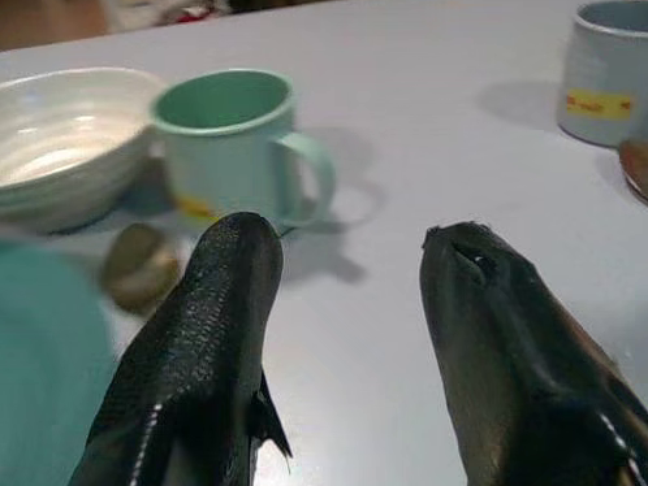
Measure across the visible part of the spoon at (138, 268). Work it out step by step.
True span ~ 4.8 cm
Opposite edges: (113, 303), (165, 233)
Span in the image = sqrt((165 - 113)**2 + (303 - 233)**2) = 87 px
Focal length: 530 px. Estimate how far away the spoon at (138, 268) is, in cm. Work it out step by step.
Distance = focal length * true span / span in the image = 530 * 4.8 / 87 = 29.2 cm
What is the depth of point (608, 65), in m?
0.333
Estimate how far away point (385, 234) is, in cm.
30.7
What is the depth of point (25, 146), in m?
0.362
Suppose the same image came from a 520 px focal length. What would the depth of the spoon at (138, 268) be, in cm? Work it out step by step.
Distance = focal length * true span / span in the image = 520 * 4.8 / 87 = 28.7 cm
